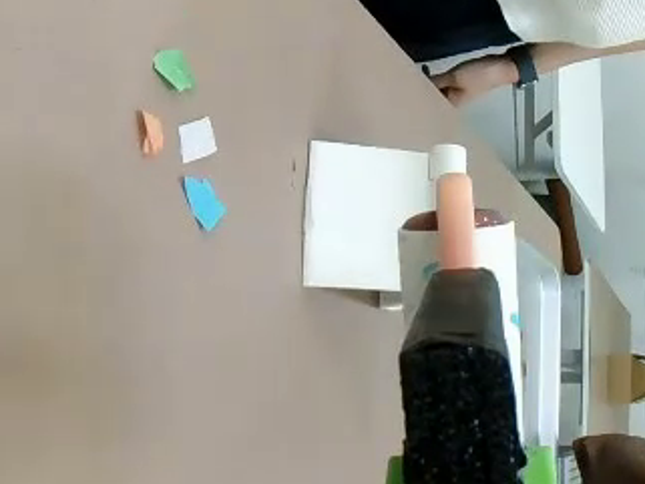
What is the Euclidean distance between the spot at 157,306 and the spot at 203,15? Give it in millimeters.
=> About 167 mm.
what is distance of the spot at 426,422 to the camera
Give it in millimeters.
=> About 112 mm.
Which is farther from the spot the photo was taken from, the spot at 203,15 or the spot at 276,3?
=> The spot at 276,3.
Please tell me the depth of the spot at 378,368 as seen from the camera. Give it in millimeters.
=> About 580 mm.
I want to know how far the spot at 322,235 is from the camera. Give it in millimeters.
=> About 493 mm.
